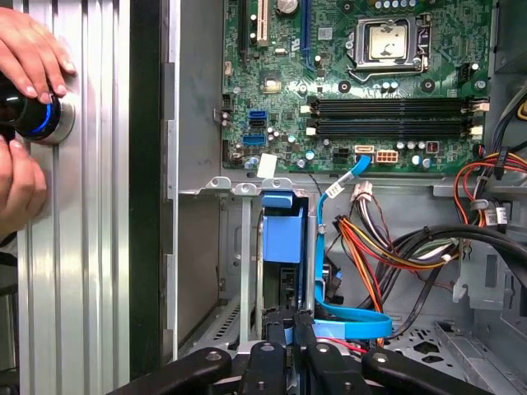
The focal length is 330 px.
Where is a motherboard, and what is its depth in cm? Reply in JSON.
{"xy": [333, 81], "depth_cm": 31.5}
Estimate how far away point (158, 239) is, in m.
0.184
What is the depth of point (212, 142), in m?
0.320
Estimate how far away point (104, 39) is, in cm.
37.4
